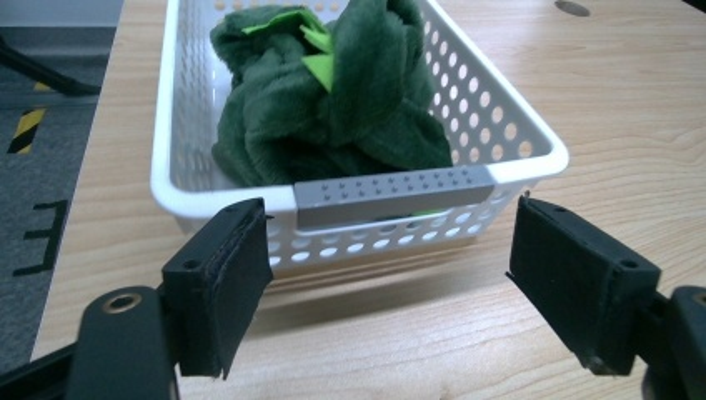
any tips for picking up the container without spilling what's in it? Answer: grip it firmly by the rim and keep it level as you lift.
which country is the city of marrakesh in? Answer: morocco
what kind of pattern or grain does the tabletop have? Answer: it has a light wood grain with fine wavy lines.
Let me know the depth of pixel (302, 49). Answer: 19.1 centimetres
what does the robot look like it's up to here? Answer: probably gripping or moving a container
